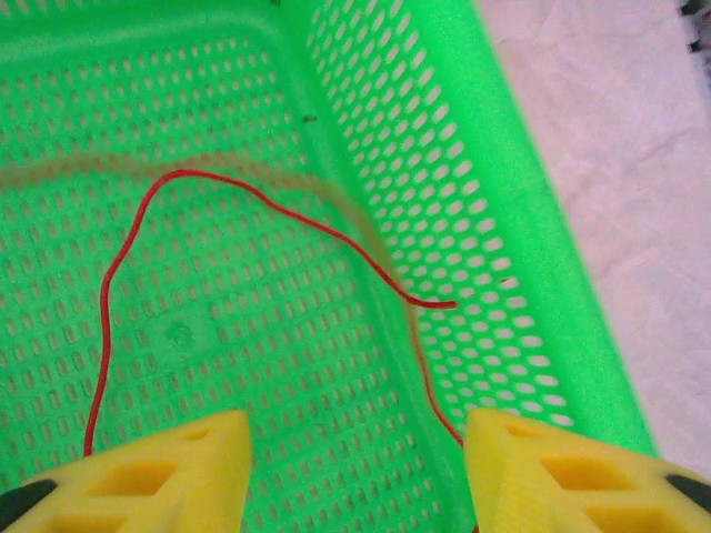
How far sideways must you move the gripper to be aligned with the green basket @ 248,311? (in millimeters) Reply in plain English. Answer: The left/right displacement of the green basket @ 248,311 relative to the tool tip is 50 millimeters left.
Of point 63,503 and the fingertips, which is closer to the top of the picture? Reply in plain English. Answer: The fingertips are closer to the top edge than point 63,503.
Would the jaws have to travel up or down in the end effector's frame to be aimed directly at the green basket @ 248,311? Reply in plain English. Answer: In the gripper's own frame, the vertical direction toward the green basket @ 248,311 is down.
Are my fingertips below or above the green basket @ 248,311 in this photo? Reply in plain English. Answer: The fingertips appear below the green basket @ 248,311 in the photo.
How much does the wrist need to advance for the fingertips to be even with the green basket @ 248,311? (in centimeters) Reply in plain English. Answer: Along the gripper's pointing direction, the green basket @ 248,311 lies ahead of the fingertips by 10.6 centimeters.
